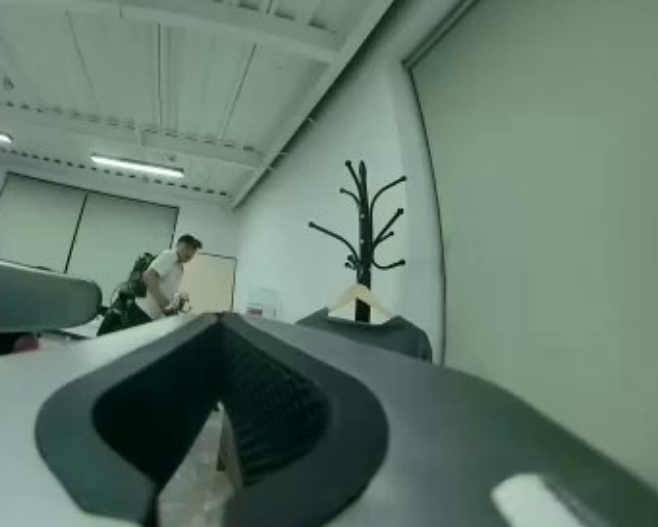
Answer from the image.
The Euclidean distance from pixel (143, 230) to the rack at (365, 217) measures 4.61 meters.
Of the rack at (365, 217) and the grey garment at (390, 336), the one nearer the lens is the grey garment.
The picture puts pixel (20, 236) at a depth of 3.21 meters.
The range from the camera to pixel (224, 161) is 3.16 meters.
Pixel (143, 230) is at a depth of 4.35 meters.
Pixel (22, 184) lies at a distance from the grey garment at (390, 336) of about 6.10 meters.
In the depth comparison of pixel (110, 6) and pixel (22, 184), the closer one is pixel (110, 6).
